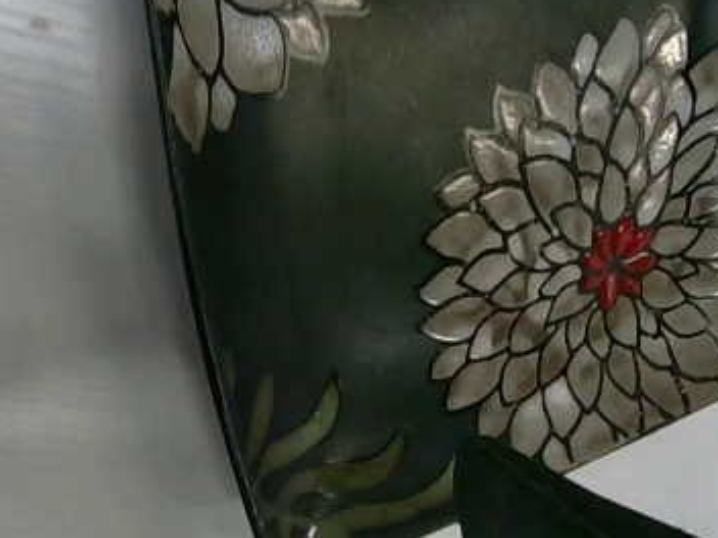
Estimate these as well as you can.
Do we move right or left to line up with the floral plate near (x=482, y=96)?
right

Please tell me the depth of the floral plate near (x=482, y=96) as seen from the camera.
207 millimetres

